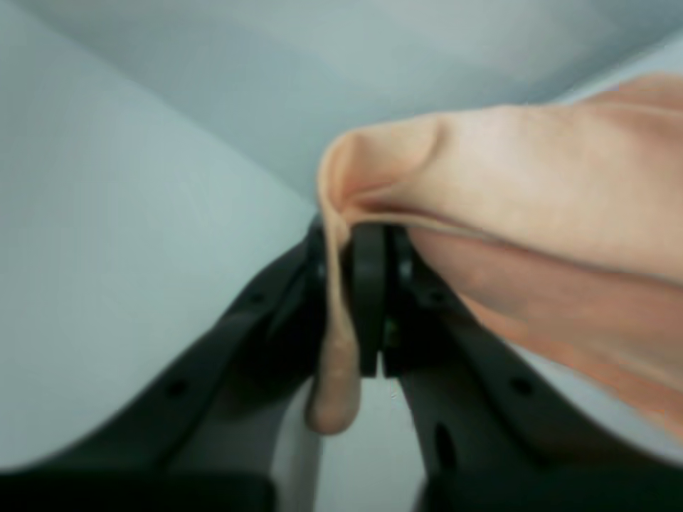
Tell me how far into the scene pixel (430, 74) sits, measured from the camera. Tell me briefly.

Roughly 52.8 centimeters.

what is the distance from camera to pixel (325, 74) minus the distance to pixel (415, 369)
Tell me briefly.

Close to 45.9 centimeters.

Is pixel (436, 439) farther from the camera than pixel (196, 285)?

No.

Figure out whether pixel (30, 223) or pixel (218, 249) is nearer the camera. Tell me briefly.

Pixel (30, 223), by the look of it.

